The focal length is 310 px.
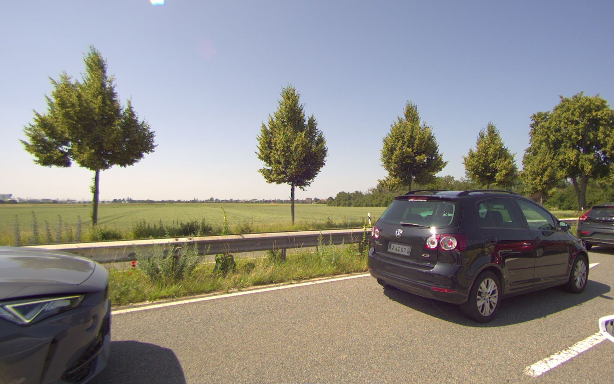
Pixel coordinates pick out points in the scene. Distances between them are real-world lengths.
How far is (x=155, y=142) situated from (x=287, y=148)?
8062 mm

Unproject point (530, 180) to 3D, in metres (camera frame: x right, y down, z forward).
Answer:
(29.33, -1.78, 41.70)

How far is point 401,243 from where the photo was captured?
413 centimetres

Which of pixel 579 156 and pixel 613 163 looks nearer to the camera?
pixel 579 156

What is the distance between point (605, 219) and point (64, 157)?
22.1m

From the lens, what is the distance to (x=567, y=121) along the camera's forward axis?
4511cm

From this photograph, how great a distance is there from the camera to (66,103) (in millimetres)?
14867

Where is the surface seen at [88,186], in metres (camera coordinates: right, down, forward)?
(-11.94, -0.42, 17.02)

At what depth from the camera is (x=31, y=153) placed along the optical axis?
15.3 m

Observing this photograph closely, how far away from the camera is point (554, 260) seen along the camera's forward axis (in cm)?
492

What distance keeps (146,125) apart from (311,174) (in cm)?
1120

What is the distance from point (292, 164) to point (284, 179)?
1.98 metres

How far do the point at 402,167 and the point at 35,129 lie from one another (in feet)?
84.9

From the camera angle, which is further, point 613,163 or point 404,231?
point 613,163

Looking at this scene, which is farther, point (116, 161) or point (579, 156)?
point (579, 156)

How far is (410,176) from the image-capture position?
30673mm

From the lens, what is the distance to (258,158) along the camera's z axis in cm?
2399

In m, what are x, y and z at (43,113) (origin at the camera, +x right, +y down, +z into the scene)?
(-13.45, -3.95, 15.91)

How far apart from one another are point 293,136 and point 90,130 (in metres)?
12.1

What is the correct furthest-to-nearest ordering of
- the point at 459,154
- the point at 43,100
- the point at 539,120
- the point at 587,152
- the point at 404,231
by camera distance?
the point at 539,120 → the point at 587,152 → the point at 459,154 → the point at 43,100 → the point at 404,231

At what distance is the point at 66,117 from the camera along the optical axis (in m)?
15.3

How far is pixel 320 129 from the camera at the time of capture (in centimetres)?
2361

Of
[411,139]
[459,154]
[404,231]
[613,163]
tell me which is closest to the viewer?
[404,231]
